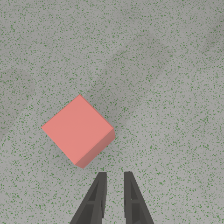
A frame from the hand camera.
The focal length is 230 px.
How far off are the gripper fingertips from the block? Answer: 0.050 meters
